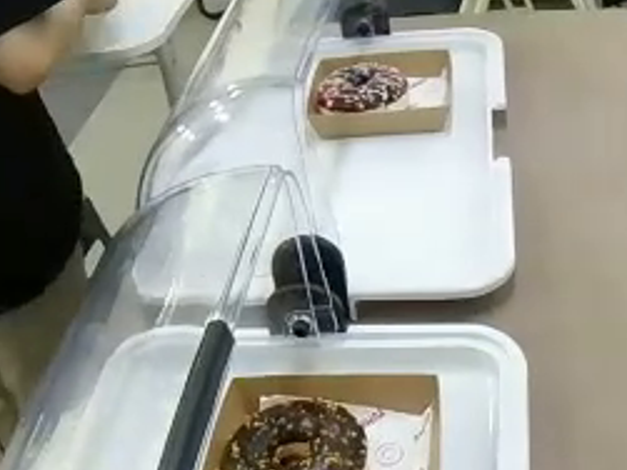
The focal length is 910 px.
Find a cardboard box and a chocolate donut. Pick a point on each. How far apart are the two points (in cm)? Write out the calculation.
Cardboard box: pixel (403, 393), depth ≈ 61.2 cm
Chocolate donut: pixel (291, 468), depth ≈ 57.1 cm
Difference across the image ≈ 8.7 cm
Depth difference = 61.2 − 57.1 = 4.1 cm
Straight-line distance = √(difference across the image² + depth difference²) = √(8.7² + 4.1²) = 9.6 cm
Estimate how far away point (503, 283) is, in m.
0.73
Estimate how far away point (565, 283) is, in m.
0.73
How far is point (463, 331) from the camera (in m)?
0.65
